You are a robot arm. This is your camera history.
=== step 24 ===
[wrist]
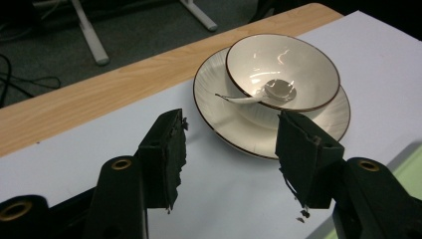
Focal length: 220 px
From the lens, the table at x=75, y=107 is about 28.7 centimetres away.
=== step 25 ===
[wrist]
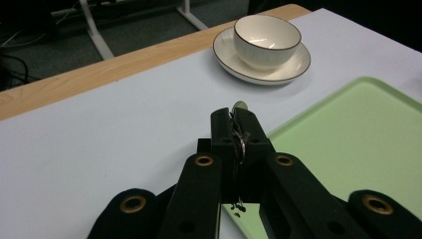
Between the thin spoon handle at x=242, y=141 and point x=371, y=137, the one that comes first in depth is the thin spoon handle at x=242, y=141.
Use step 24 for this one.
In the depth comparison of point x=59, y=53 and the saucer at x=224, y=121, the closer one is the saucer at x=224, y=121.
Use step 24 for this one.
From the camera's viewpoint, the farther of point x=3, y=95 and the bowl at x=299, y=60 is point x=3, y=95.
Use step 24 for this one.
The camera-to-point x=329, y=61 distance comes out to 22.6 centimetres.
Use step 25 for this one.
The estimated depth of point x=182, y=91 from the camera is 36.2 centimetres.
